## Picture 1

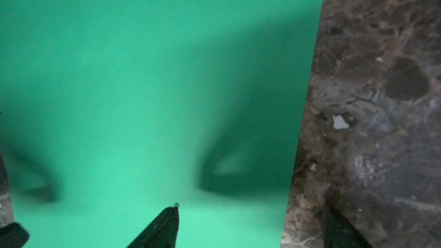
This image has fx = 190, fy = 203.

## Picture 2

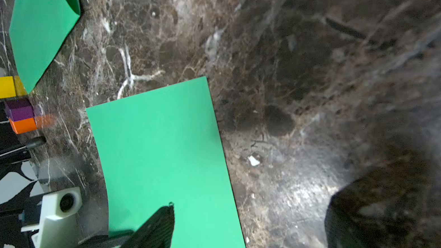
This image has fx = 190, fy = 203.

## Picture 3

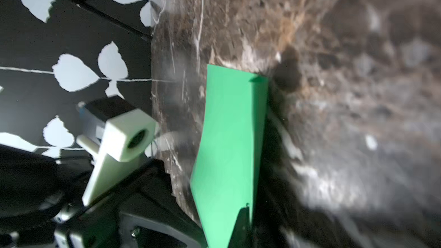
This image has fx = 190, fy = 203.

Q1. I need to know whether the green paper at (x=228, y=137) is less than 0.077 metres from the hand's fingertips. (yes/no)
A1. Yes.

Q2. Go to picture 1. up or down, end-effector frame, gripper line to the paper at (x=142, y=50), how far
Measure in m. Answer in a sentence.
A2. Measured in the wrist cam image, the paper at (x=142, y=50)'s vertical distance from the end effector's aim line is 0.069 metres up.

